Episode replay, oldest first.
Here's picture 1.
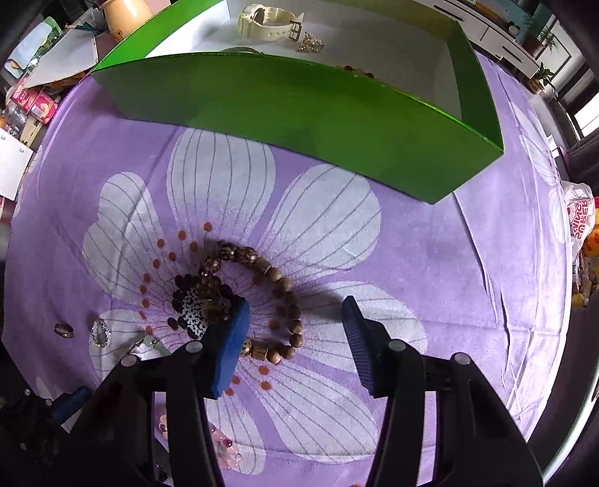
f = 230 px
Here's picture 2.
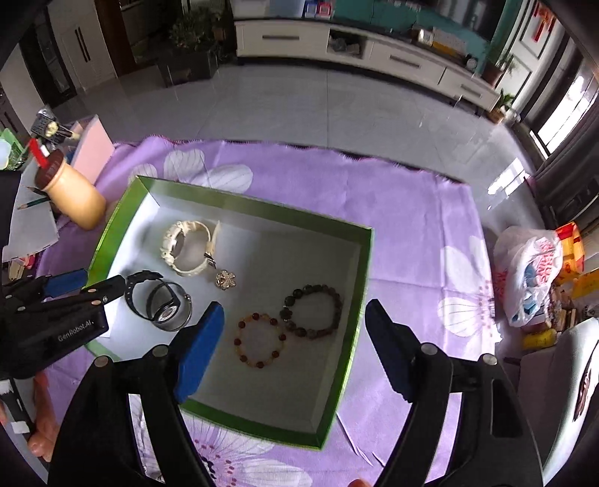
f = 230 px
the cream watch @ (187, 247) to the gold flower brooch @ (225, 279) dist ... 0.07 m
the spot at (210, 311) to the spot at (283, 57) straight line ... 1.69 m
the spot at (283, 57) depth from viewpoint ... 1.19 m
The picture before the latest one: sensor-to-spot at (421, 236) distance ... 0.13 m
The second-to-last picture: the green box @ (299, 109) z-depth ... 0.10 m
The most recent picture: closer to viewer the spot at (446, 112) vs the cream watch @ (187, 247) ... the cream watch @ (187, 247)
